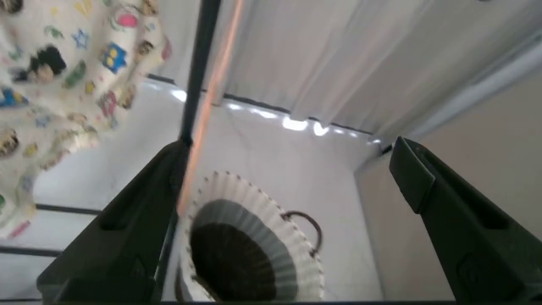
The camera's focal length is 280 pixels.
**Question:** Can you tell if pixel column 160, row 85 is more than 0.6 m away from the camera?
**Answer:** Yes

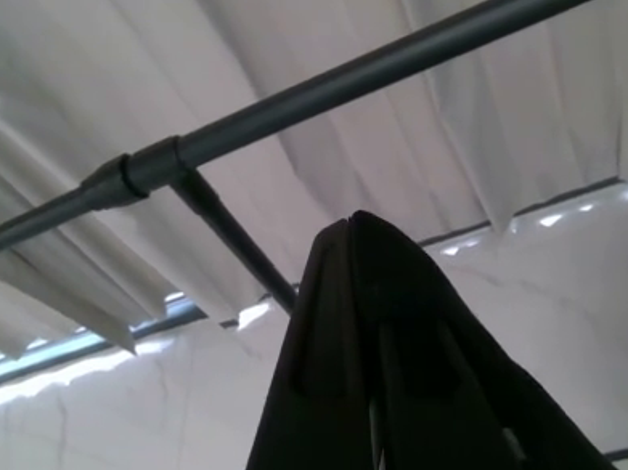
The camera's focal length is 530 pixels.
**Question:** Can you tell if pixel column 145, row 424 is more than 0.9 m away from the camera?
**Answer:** Yes

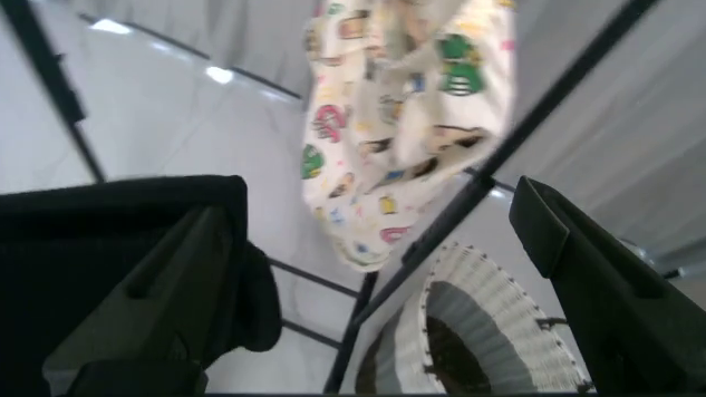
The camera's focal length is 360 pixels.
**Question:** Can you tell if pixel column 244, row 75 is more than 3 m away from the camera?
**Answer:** No

